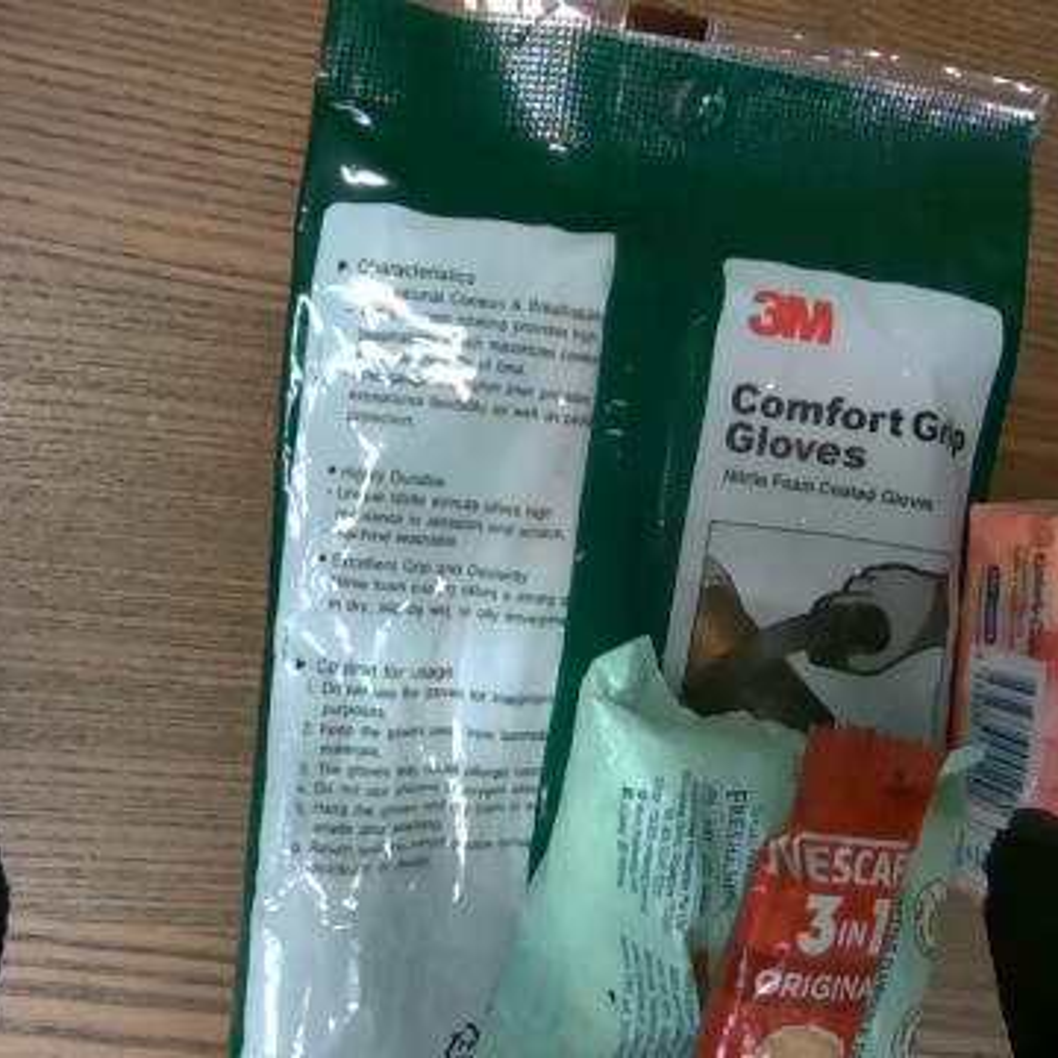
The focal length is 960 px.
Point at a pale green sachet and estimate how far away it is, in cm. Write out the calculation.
Location: (680, 777)
Endpoints: (550, 844), (739, 900)
Apparent size = sqrt((739 - 550)^2 + (900 - 844)^2) = 197 px
Actual size: about 3.1 cm
Distance from the camera = focal length * actual size / apparent size = 960 * 3.1 / 197 = 15.1 cm
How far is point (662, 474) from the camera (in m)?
0.171
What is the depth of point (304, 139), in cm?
17.2
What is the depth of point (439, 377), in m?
0.164
